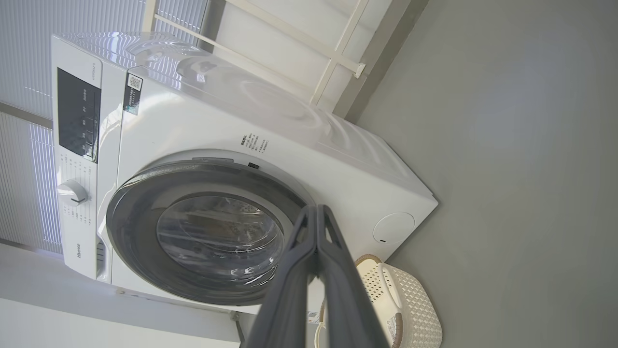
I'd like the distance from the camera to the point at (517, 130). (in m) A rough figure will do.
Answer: Roughly 0.43 m.
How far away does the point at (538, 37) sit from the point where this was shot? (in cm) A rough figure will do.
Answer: 45 cm, roughly.
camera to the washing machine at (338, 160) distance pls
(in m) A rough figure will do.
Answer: About 0.44 m from the camera.
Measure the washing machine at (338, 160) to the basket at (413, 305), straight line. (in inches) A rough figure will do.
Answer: I'd say 11 in.
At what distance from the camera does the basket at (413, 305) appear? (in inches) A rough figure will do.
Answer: Looks like 16 in.
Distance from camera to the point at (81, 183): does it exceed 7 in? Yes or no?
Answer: yes
